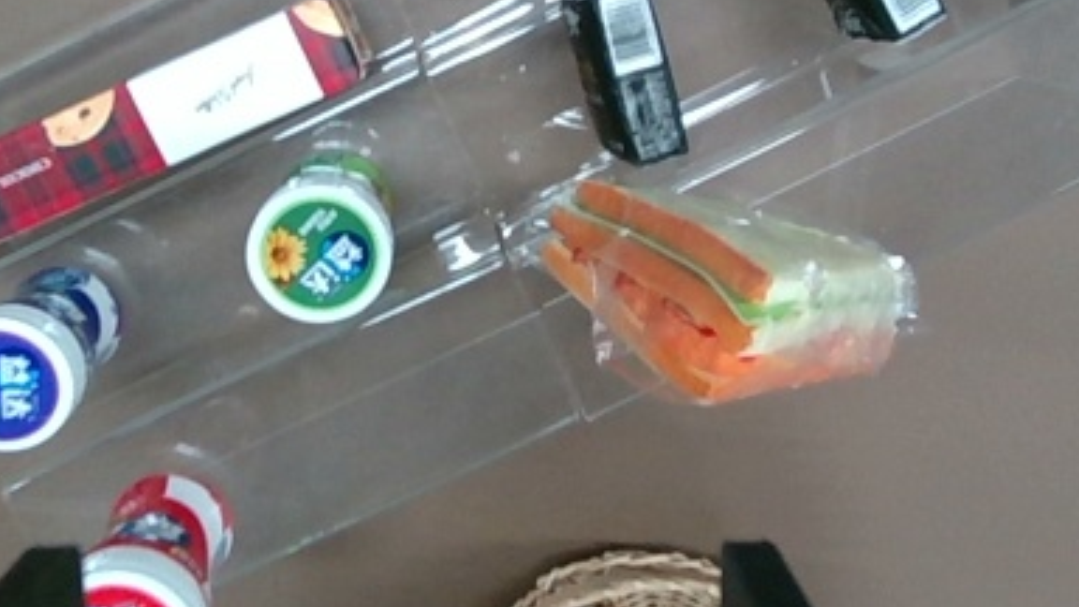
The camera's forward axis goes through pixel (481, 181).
**Question:** Taking the camera as the origin, where is the sandwich? Express it as x, y, z in mm along x right, y down, z forward.
**Answer:** [76, 32, 336]

